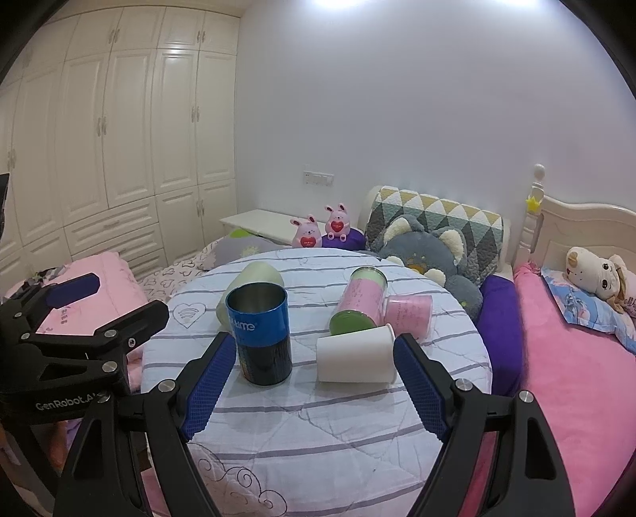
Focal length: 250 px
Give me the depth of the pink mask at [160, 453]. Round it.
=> Not in this picture.
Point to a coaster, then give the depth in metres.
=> Can't see any coaster.
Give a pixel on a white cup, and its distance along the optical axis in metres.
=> [356, 358], 0.25 m
